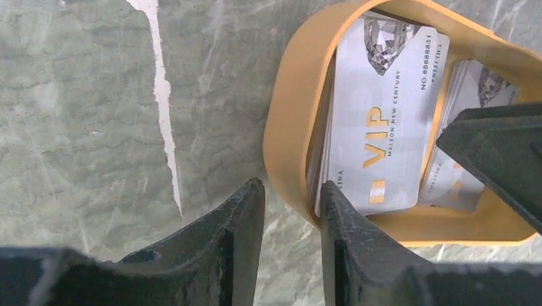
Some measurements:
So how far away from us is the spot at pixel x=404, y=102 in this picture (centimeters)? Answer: 16.8 centimeters
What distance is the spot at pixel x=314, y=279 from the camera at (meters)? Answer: 0.208 meters
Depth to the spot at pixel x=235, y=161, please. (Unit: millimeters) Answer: 172 millimeters
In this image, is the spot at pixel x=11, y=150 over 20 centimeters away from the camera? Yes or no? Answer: No
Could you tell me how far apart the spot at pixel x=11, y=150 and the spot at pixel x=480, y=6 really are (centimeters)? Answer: 23.8 centimeters
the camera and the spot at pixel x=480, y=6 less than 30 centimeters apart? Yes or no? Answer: Yes
